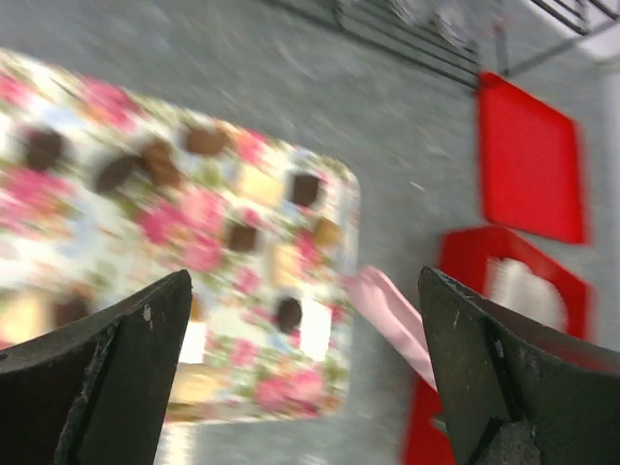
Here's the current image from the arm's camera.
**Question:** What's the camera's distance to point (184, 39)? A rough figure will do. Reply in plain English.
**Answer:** The camera sees point (184, 39) at a depth of 13 in.

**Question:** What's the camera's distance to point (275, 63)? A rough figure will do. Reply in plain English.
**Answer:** The camera sees point (275, 63) at a depth of 14 in.

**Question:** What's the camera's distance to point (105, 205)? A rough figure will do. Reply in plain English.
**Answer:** The camera sees point (105, 205) at a depth of 11 in.

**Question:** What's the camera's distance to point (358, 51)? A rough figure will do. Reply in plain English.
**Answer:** The camera sees point (358, 51) at a depth of 17 in.

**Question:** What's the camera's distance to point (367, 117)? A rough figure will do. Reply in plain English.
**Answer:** The camera sees point (367, 117) at a depth of 17 in.

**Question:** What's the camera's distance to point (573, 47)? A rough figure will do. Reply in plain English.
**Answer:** The camera sees point (573, 47) at a depth of 28 in.

